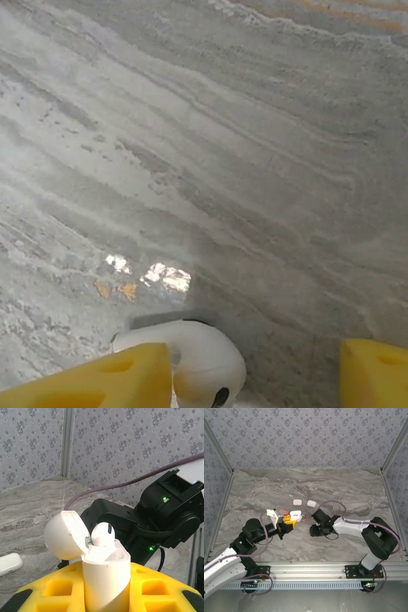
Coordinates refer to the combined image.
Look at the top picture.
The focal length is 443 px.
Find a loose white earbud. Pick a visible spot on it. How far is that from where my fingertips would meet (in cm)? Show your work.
Where the fingertips would meet: pixel (255, 360), depth ≈ 9.3 cm
Loose white earbud: pixel (190, 361), depth ≈ 9.3 cm
Ahead = object depth − fingertip depth = 9.3 − 9.3 = 0.0 cm
Right of the fingertips ≈ -1.4 cm
Down from the fingertips ≈ 0.0 cm
Distance = √(ahead² + right² + down²) = √(0.0² + (-1.4)² + 0.0²) = 1.4 cm
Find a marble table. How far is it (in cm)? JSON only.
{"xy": [362, 125], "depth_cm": 8.5}
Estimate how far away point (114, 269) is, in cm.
10.6
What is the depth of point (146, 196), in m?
0.10
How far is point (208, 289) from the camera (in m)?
0.10
